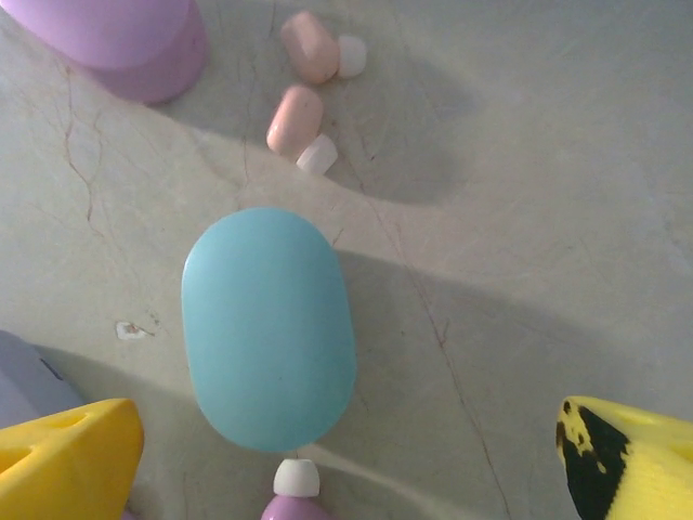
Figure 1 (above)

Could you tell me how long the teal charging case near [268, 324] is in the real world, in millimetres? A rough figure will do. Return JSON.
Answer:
{"result_mm": 58}
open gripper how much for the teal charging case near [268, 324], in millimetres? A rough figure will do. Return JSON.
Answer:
{"result_mm": 40}
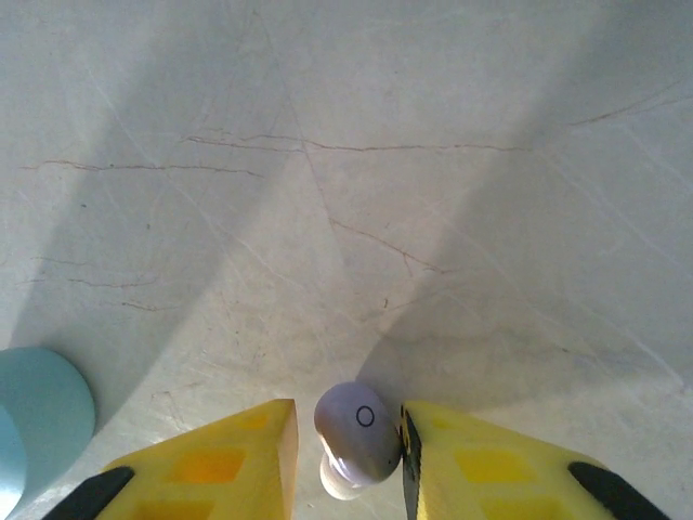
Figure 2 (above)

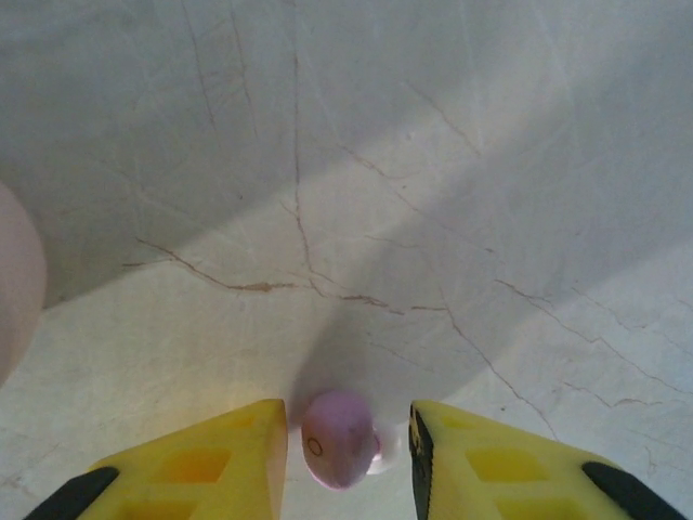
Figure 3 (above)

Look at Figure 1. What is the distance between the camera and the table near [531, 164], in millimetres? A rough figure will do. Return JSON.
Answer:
{"result_mm": 134}
